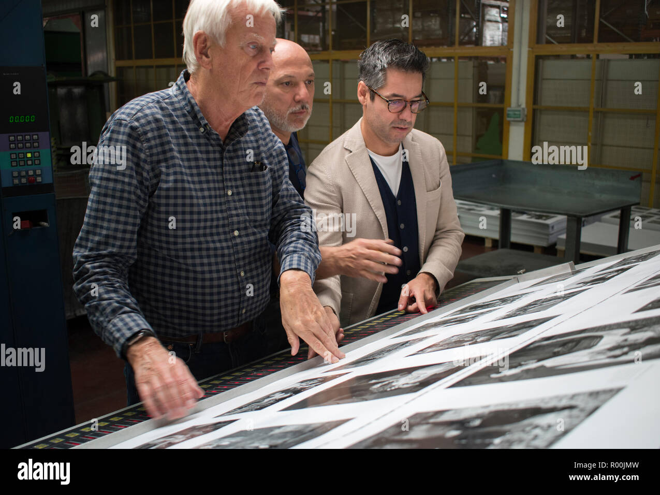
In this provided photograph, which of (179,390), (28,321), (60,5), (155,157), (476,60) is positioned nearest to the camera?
(179,390)

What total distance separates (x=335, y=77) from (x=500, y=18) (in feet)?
8.96

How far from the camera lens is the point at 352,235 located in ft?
6.50

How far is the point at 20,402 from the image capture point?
8.46 feet

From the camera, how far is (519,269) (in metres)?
4.04

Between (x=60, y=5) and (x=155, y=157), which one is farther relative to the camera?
(x=60, y=5)

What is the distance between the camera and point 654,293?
1163mm

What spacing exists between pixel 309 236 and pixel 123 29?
39.8 feet

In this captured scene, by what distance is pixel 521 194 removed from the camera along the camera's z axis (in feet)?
15.7

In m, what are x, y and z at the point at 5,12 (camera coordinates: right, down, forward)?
(-1.29, -0.94, 2.35)

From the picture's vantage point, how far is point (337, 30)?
8.63 m

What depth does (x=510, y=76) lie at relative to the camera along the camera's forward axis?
22.2 feet

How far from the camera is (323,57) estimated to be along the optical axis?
8.82 meters

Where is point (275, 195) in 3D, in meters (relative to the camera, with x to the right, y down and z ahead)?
(-0.15, -0.14, 1.66)

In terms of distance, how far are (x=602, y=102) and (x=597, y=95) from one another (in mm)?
96

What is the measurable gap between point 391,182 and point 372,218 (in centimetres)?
17

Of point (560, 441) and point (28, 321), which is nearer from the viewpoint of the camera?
point (560, 441)

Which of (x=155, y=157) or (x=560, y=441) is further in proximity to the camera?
(x=155, y=157)

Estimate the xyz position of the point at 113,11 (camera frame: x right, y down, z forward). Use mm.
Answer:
(-4397, -4790, 12033)

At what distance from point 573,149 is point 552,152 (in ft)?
0.81

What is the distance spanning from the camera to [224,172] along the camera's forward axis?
4.89ft

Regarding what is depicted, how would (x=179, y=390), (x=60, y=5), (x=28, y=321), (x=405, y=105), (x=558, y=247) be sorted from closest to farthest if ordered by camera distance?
(x=179, y=390) < (x=405, y=105) < (x=28, y=321) < (x=558, y=247) < (x=60, y=5)

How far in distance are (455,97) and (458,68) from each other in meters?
0.35
